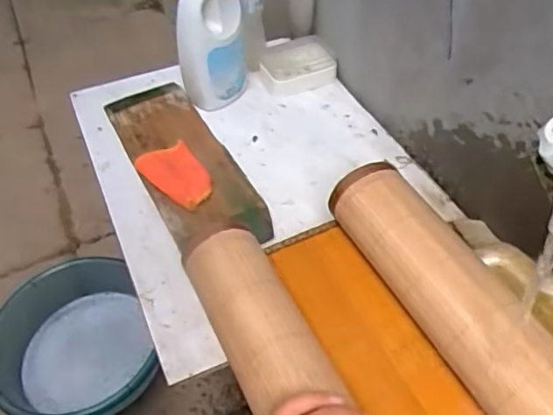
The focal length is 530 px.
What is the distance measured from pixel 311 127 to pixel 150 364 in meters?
0.48

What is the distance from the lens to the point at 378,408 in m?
0.53

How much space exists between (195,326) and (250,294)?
147mm

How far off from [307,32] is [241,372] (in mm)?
673

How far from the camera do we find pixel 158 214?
0.75 metres

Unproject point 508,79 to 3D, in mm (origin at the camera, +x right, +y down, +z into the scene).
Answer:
(258, -143, 591)

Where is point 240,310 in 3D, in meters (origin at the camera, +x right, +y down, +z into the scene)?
(-0.035, 0.100, 0.515)

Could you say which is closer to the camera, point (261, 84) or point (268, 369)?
point (268, 369)

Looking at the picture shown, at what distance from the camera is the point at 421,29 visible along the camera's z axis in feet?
2.30

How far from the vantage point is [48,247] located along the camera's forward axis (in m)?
1.25

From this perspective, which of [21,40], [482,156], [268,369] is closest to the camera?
[268,369]

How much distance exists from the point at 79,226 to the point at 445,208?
0.87 metres

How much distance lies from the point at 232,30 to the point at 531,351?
0.61 metres

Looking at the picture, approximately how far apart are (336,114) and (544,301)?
46.4 centimetres

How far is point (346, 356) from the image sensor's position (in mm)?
559

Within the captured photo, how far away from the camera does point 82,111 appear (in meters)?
0.93

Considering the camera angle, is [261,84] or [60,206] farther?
[60,206]

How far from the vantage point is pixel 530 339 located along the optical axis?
0.47m

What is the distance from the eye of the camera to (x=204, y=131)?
0.88 metres

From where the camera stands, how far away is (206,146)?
0.84 meters

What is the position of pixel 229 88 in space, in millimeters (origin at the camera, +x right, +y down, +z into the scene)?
(-80, -203, 909)

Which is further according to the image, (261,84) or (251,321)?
(261,84)

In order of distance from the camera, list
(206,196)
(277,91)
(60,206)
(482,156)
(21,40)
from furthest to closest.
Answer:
(21,40) → (60,206) → (277,91) → (206,196) → (482,156)
